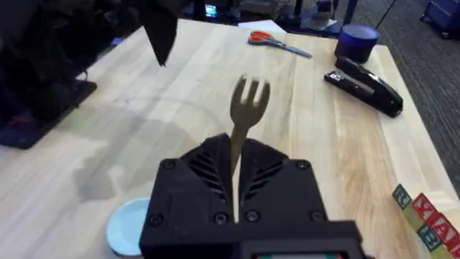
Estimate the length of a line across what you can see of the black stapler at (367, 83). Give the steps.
Actual span ≈ 5.8 cm
Opposite edges: (360, 99), (373, 74)
Span in the image = √((373 - 360)² + (99 - 74)²) = 28 px
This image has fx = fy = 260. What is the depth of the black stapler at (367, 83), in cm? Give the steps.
Depth = focal length × actual span / span in the image = 260 × 5.8 / 28 = 53.9 cm
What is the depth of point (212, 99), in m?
0.572
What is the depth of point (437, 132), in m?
1.904
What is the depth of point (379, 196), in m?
0.404
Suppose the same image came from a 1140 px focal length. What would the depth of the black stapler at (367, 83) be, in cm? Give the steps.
Depth = focal length × actual span / span in the image = 1140 × 5.8 / 28 = 236.1 cm
